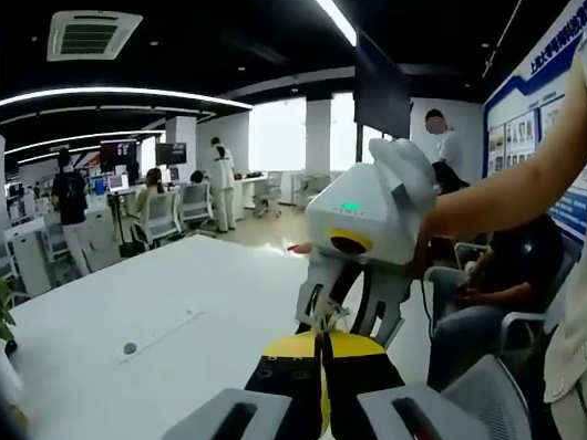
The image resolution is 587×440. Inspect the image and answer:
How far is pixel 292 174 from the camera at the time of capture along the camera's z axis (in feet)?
16.721

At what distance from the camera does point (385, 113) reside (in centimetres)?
79.6

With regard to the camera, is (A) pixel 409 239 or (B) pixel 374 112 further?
(B) pixel 374 112

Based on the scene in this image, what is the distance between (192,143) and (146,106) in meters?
1.972

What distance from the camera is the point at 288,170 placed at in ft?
17.487

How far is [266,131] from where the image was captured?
555.3 centimetres

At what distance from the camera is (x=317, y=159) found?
16.656ft

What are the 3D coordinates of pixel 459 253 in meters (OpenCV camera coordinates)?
(1.134, 0.235, 1.312)

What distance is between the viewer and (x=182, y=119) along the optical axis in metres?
5.701

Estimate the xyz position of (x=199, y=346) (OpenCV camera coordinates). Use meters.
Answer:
(-0.224, 0.288, 0.454)

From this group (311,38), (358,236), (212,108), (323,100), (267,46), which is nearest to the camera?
(358,236)

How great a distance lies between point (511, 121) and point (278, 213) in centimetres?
445.8

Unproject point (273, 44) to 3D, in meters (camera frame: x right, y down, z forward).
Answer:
(-0.403, -2.672, 2.845)

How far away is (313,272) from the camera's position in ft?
0.605

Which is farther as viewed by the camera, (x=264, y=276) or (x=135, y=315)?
(x=264, y=276)

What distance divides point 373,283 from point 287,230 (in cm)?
369.0

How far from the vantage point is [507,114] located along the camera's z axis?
1914mm

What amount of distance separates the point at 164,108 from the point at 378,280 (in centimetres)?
642.5

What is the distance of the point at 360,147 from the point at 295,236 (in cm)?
271.6

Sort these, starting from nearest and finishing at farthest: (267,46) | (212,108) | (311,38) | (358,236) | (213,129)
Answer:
(358,236), (311,38), (267,46), (212,108), (213,129)

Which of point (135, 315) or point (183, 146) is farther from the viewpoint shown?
point (183, 146)

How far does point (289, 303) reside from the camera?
2.083ft

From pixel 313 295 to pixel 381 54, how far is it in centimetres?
95.0
